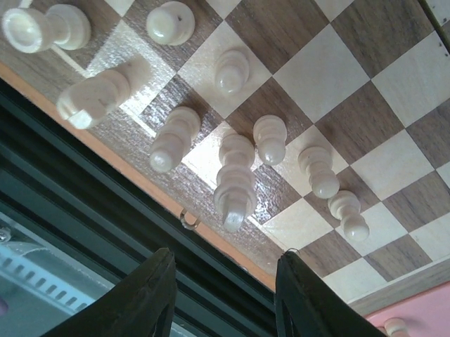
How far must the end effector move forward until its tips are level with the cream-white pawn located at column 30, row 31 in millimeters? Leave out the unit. 29
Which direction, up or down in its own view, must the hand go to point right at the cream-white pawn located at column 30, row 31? up
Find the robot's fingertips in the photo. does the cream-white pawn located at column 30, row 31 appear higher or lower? higher
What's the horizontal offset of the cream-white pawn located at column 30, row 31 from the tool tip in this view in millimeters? 67 left
